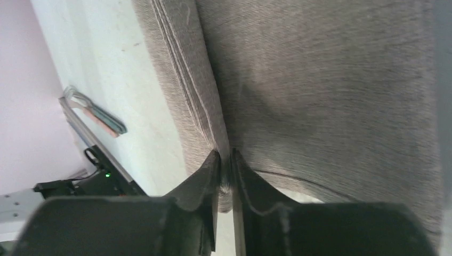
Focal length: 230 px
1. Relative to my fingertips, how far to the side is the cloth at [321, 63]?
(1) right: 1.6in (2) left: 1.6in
(1) right: 1.6in
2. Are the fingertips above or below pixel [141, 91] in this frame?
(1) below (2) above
(1) below
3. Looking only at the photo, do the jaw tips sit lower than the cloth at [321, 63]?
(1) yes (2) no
(1) yes
